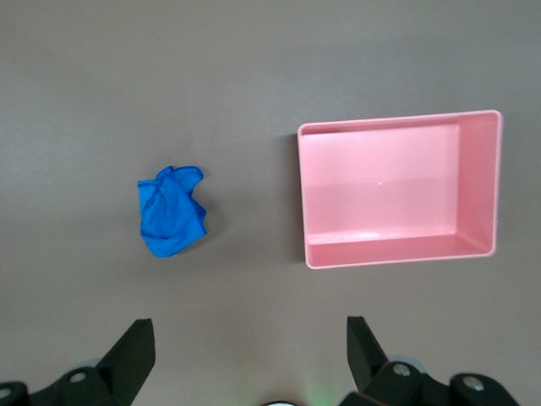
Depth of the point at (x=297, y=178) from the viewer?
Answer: It's roughly 0.620 meters from the lens.
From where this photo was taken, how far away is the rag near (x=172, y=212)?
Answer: Somewhere near 0.600 meters.
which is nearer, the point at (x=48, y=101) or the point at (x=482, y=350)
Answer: Going with the point at (x=48, y=101).
